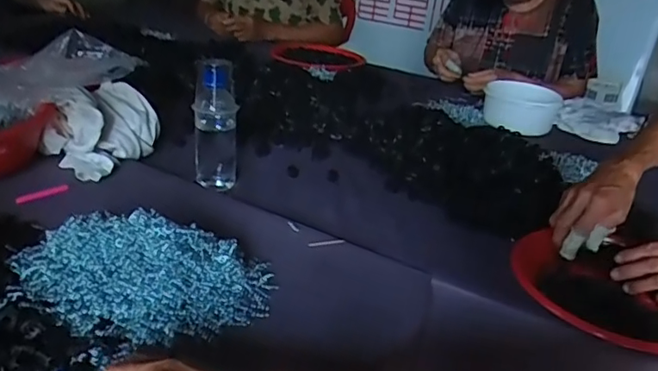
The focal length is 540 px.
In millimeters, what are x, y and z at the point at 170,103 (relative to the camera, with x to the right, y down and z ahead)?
(-327, -167, 1108)

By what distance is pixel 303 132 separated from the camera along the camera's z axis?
1024mm

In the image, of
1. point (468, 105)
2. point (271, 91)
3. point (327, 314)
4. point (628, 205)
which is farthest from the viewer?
point (468, 105)

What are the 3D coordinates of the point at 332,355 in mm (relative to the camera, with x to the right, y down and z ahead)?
(4, 165, 524)

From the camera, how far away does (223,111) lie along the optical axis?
0.776m

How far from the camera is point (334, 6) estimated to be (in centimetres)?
181.9

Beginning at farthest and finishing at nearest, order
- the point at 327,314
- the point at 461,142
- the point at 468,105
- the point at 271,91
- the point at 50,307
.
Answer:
the point at 468,105
the point at 271,91
the point at 461,142
the point at 327,314
the point at 50,307

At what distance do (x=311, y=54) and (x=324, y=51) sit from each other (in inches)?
2.12

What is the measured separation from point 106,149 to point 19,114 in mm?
147

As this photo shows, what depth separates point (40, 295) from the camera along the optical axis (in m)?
0.488

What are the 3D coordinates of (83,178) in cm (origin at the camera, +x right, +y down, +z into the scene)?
(-34.1, -1.0, 74.6)

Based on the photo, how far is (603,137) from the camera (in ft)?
3.862

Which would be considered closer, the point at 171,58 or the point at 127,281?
the point at 127,281

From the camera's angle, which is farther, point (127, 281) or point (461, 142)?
point (461, 142)

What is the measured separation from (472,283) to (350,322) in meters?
0.160

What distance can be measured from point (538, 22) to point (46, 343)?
1.335 m

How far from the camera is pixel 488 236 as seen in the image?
0.776 m

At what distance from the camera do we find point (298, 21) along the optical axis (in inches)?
69.08

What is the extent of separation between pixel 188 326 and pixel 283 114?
2.021 feet

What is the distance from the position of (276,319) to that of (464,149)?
54.7cm

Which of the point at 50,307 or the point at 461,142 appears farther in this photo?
the point at 461,142

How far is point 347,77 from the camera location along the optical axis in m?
1.405

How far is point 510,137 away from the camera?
3.293 feet
